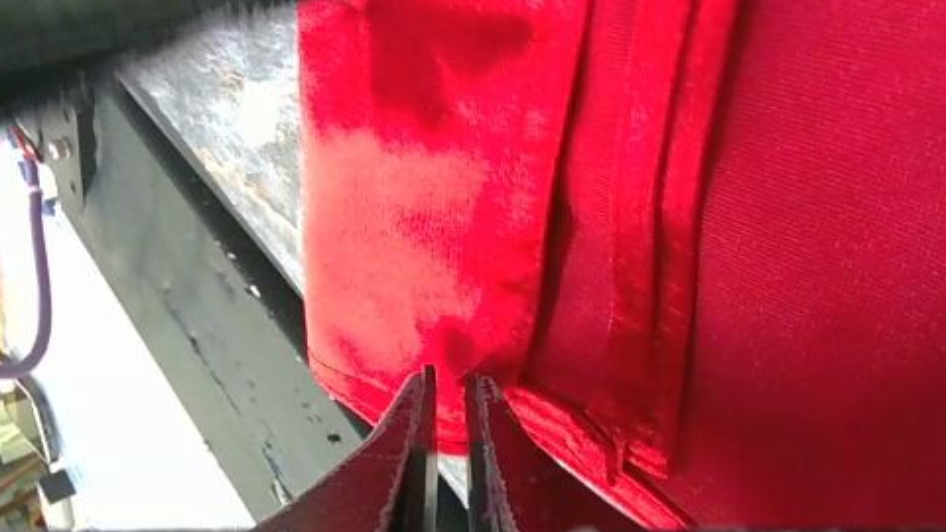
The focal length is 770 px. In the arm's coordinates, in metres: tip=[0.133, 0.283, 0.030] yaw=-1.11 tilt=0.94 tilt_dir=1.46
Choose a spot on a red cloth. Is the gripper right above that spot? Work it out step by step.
Red cloth: at (704, 105)
Where the gripper would land: (451, 393)
Gap right in the image ≈ 0.040 m
Gap up in the image ≈ 0.060 m
Image right, in the arm's axes = (cos(yaw), sin(yaw)) = (cos(-1.11), sin(-1.11)) = (0.445, -0.896)
Image up, in the arm's axes = (-sin(yaw), cos(yaw)) = (0.896, 0.445)
Move = gap right · image right + gap up · image up = 0.040 · (0.445, -0.896) + 0.060 · (0.896, 0.445) = (0.072, -0.009) m
New position = tip + move = (0.133, 0.283) + (0.072, -0.009) = (0.205, 0.274) m
Length of the move = √(0.072² + (-0.009)²) = 0.073 m
Lined up (within 0.02 m)? 0.073 ≥ 0.02, so no
